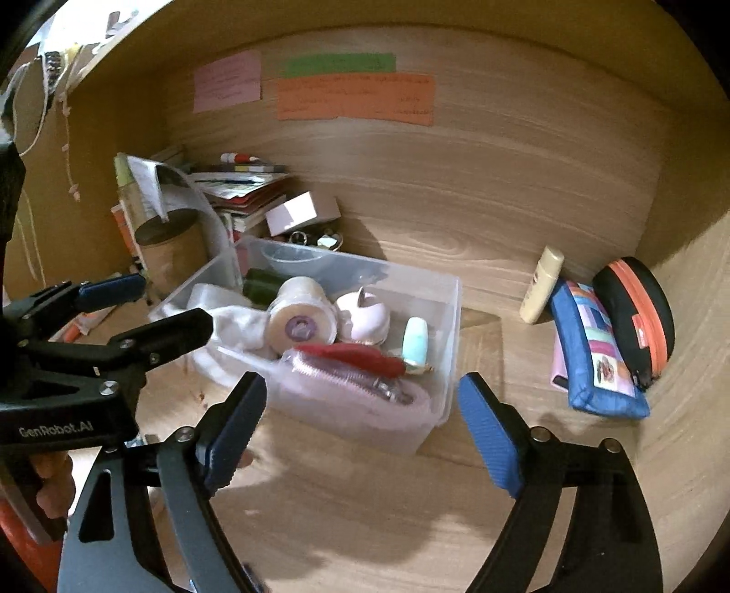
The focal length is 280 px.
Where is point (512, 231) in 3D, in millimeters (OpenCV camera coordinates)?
(193, -91, 314)

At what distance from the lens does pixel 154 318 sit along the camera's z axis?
203mm

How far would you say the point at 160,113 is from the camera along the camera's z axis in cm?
32.8

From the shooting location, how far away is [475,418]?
0.302 ft

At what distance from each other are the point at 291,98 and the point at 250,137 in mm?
91

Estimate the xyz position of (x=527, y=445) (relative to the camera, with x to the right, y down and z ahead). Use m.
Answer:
(0.048, 0.041, 0.063)

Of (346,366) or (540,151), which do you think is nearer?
(346,366)

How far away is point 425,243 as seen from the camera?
36.8cm

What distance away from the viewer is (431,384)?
0.256 meters

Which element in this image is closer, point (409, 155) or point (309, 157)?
point (409, 155)

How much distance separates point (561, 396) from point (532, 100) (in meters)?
0.329

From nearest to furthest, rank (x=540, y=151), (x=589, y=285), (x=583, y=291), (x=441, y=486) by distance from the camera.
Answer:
1. (x=441, y=486)
2. (x=540, y=151)
3. (x=583, y=291)
4. (x=589, y=285)

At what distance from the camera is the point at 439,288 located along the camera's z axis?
0.277 metres

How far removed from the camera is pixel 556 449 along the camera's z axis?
0.193 feet

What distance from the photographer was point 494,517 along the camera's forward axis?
0.152 metres

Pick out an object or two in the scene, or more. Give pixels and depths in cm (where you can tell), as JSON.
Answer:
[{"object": "clear plastic bin", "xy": [438, 402]}, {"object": "wooden desk", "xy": [365, 511], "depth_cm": 16.4}]

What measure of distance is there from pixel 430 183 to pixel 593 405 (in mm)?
305

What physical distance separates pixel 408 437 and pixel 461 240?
260 mm
